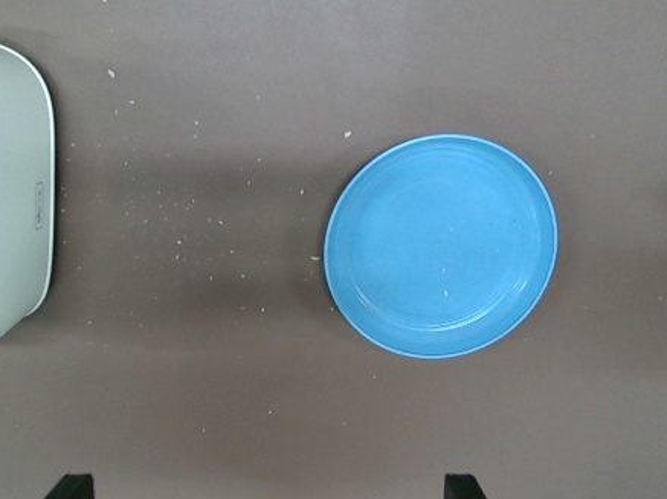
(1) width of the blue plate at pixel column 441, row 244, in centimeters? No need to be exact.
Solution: I'd say 20 centimeters.
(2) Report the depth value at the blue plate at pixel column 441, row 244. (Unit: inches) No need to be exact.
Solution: Roughly 20 inches.
